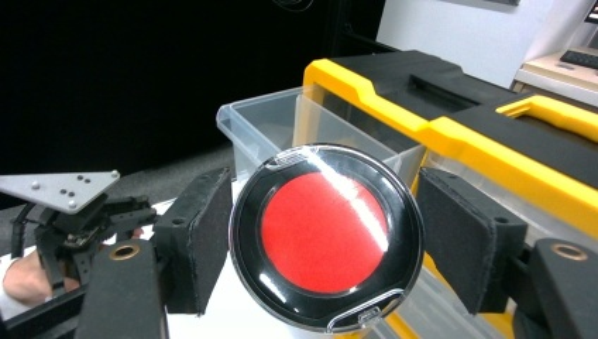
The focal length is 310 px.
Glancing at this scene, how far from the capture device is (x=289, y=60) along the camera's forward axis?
1.665 metres

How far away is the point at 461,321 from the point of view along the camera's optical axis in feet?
0.740

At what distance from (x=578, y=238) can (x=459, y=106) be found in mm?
121

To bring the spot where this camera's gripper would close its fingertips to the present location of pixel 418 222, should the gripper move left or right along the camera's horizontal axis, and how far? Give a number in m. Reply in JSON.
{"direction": "right", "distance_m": 0.023}

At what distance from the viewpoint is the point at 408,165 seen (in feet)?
0.699

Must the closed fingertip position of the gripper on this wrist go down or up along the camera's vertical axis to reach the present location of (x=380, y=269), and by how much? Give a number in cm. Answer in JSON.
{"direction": "down", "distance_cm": 1.8}

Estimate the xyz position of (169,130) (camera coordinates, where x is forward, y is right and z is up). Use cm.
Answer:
(148.3, -62.3, 18.6)

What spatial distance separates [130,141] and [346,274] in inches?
60.53

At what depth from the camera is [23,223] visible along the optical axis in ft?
0.957

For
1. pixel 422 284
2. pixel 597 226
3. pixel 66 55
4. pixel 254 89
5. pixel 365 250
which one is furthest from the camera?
pixel 254 89

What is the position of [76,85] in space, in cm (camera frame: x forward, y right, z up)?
(112.9, -82.3, 31.1)

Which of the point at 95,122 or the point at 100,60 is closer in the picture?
the point at 100,60

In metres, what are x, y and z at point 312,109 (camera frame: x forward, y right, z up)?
(0.263, 0.012, 0.051)

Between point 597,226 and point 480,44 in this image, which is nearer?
point 597,226

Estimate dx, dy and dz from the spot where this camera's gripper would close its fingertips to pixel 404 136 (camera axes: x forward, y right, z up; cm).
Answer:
(11.6, 7.0, 3.1)

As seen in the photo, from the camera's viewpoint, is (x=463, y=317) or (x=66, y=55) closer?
(x=463, y=317)

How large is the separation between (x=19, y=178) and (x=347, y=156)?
1.002 feet

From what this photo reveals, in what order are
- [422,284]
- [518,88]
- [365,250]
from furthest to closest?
[518,88] > [422,284] > [365,250]

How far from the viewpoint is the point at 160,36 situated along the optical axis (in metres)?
1.201

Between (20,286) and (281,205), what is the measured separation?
13.88 inches

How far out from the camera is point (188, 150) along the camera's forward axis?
5.327 feet

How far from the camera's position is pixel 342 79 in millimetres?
251

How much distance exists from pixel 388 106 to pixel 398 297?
7.11 inches

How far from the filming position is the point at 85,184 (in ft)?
0.938

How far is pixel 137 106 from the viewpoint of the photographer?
4.316ft

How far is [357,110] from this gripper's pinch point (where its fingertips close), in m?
0.166

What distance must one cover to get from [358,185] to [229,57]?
1493 millimetres
